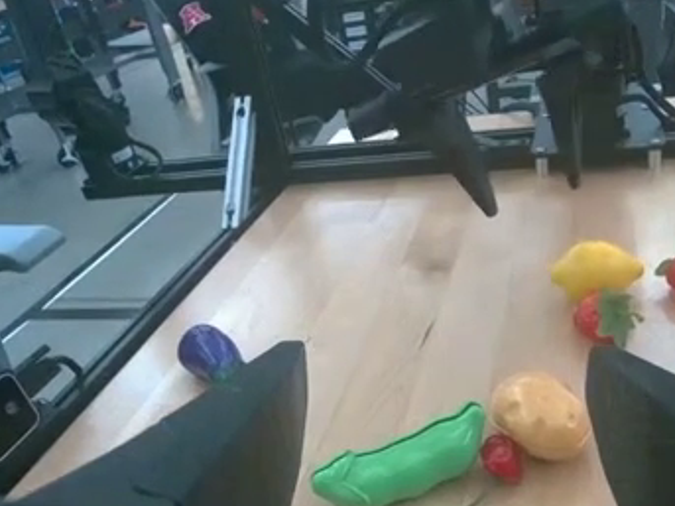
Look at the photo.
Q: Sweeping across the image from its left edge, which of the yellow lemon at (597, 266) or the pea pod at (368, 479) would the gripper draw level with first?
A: the pea pod
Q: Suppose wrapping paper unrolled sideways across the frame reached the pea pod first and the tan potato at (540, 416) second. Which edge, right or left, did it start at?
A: left
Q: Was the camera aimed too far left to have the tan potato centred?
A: yes
